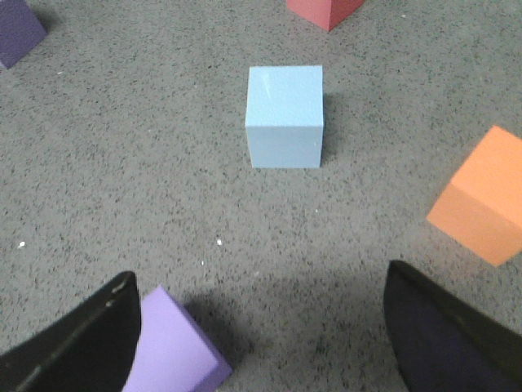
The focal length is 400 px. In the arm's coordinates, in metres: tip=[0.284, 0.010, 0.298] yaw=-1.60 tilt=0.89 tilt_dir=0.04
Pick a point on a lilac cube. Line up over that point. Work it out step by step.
Lilac cube: at (176, 359)
Where the gripper would land: (293, 369)
Offset right in the image ≈ -0.063 m
Offset up in the image ≈ 0.001 m
Image right, in the arm's axes = (cos(yaw), sin(yaw)) = (cos(-1.60), sin(-1.60)) = (-0.029, -1.000)
Image up, in the arm's axes = (-sin(yaw), cos(yaw)) = (1.000, -0.029)
Move = offset right × image right + offset up × image up = -0.063 × (-0.029, -1.000) + 0.001 × (1.000, -0.029) = (0.003, 0.063) m
Goal = tip + move = (0.284, 0.010) + (0.003, 0.063) = (0.287, 0.073) m
Distance to move = √(0.003² + 0.063²) = 0.063 m
Already lined up (within 0.02 m)? 0.063 ≥ 0.02, so no
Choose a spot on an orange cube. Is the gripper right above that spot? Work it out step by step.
Orange cube: at (477, 210)
Where the gripper would land: (293, 369)
Offset right in the image ≈ 0.129 m
Offset up in the image ≈ 0.090 m
Image right, in the arm's axes = (cos(yaw), sin(yaw)) = (cos(-1.60), sin(-1.60)) = (-0.029, -1.000)
Image up, in the arm's axes = (-sin(yaw), cos(yaw)) = (1.000, -0.029)
Move = offset right × image right + offset up × image up = 0.129 × (-0.029, -1.000) + 0.090 × (1.000, -0.029) = (0.086, -0.132) m
Goal = tip + move = (0.284, 0.010) + (0.086, -0.132) = (0.370, -0.122) m
Distance to move = √(0.086² + (-0.132)²) = 0.158 m
Lined up (within 0.02 m)? 0.158 ≥ 0.02, so no
